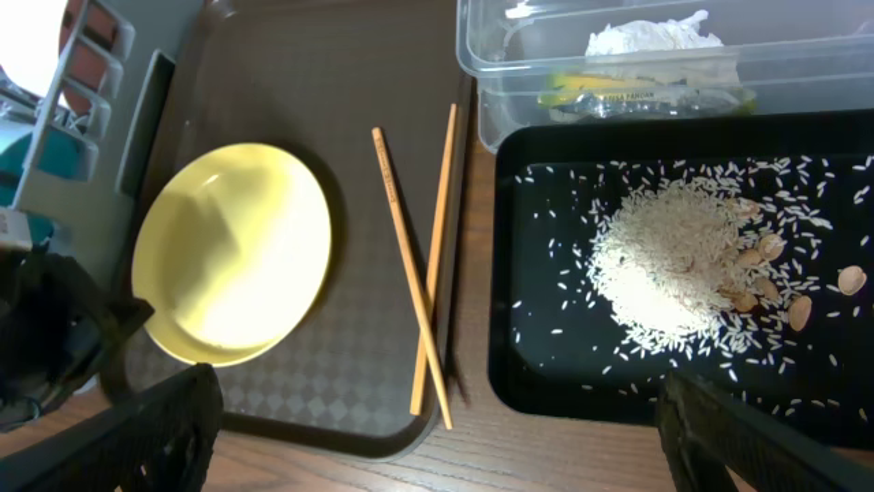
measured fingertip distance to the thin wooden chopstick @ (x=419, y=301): 9 inches
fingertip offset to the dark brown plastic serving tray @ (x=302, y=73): left 5 inches, then up 2 inches, then forward 15 inches
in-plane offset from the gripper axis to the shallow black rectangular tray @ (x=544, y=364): right 3 inches, then down 5 inches
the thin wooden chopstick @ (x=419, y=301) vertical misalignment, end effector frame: down 4 inches
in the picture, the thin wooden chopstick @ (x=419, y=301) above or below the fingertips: above
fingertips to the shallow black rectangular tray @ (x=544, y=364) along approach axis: 7 inches
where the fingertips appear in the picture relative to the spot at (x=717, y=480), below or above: above
